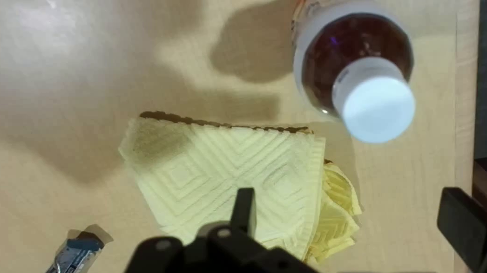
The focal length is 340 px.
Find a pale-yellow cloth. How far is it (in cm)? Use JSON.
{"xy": [193, 161], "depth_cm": 35.5}
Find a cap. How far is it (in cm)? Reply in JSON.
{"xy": [371, 94], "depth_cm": 13.9}
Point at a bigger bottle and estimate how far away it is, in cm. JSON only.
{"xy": [353, 64], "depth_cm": 14.8}
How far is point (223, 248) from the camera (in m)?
0.107
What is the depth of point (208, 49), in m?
0.328
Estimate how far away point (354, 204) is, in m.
0.424
